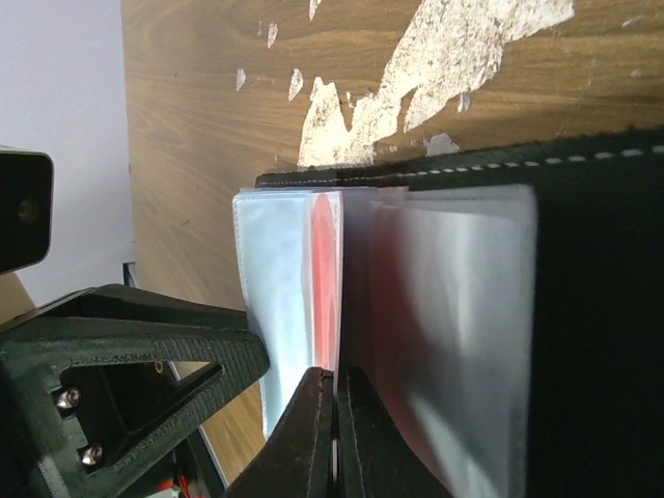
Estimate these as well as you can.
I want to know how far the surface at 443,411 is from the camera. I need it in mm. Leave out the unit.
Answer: 89
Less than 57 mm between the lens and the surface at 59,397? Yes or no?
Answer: no
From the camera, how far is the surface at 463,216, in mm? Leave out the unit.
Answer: 80
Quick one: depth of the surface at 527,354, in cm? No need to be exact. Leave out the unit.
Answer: 7
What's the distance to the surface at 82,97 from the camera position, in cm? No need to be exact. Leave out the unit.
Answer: 46
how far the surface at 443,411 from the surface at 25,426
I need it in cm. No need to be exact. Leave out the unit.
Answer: 12
